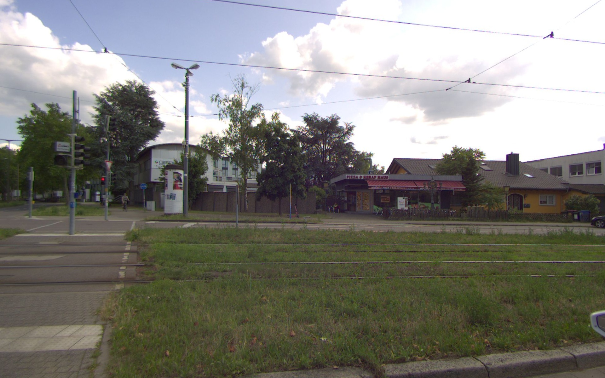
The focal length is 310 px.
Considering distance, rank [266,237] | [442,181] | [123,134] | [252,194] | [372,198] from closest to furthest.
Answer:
1. [266,237]
2. [442,181]
3. [252,194]
4. [372,198]
5. [123,134]

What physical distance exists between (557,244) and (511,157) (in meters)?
34.3

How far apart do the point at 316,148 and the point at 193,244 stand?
5604cm

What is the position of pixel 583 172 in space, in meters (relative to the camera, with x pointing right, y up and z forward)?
(38.59, 2.54, 42.98)

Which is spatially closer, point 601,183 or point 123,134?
point 601,183

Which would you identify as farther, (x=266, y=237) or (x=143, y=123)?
(x=143, y=123)

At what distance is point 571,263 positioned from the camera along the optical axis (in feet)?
24.3

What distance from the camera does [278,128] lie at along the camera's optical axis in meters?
29.0

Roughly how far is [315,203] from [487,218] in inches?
642

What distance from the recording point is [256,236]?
1100 cm

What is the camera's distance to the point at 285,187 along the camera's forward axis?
2789cm

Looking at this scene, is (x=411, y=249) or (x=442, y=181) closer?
(x=411, y=249)

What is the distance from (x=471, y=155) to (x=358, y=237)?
1035 inches

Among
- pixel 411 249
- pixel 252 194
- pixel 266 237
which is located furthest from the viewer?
pixel 252 194

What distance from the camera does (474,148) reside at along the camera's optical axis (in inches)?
1295

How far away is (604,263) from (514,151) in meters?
37.8

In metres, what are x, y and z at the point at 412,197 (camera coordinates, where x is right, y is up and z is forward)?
(13.59, -0.74, 38.97)

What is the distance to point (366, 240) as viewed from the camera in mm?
11015

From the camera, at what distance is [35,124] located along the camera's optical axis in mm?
38139

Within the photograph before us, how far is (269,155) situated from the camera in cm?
2747

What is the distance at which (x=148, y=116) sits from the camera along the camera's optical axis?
45545 mm

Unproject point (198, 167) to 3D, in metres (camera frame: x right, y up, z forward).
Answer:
(-12.56, 2.66, 36.44)

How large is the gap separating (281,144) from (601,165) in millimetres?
42781
